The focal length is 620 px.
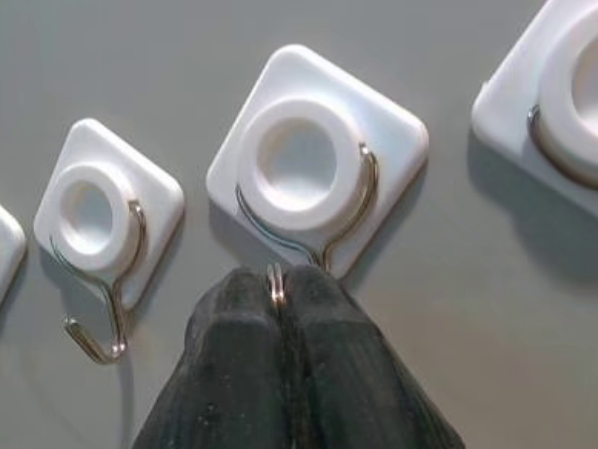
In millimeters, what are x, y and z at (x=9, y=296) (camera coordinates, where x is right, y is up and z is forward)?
(-89, -22, 183)

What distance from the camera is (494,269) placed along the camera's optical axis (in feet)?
0.405

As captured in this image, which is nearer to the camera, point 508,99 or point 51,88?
point 508,99

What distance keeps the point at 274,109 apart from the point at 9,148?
0.294ft

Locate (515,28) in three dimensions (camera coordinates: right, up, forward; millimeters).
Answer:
(37, 34, 116)

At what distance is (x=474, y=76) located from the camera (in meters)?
0.120

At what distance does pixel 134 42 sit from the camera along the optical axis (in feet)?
0.499

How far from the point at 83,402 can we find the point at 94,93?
3.39 inches

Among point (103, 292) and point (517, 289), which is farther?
point (103, 292)

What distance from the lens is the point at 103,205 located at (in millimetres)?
155

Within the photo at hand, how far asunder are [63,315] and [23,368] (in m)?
0.027

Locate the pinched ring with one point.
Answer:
(277,286)

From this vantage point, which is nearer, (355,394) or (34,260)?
(355,394)

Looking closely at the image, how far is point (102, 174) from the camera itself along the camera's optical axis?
15.2cm

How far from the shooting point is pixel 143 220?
0.152 m

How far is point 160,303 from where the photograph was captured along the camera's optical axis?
157 millimetres

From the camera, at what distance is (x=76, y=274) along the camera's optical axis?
0.164 m

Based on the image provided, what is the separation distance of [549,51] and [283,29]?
0.052 meters
